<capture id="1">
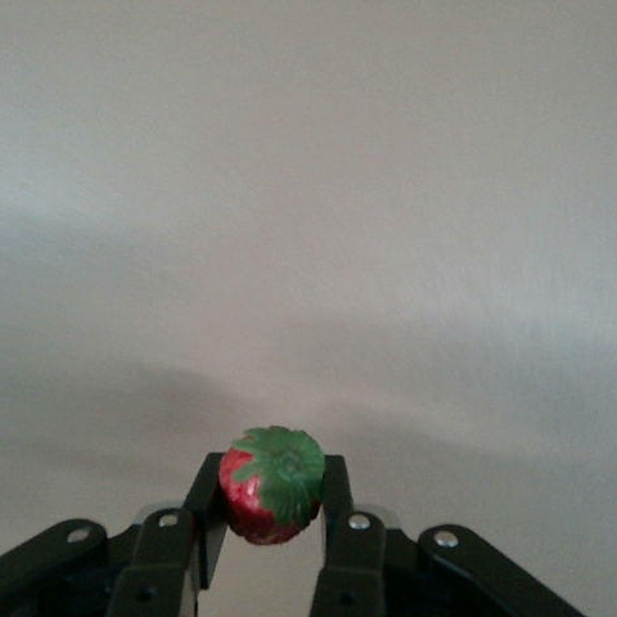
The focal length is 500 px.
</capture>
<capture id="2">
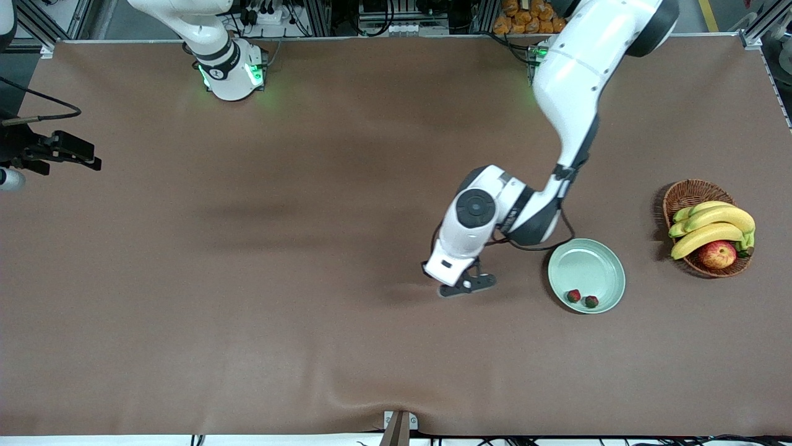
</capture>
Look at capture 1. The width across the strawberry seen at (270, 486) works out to 2.8 cm.
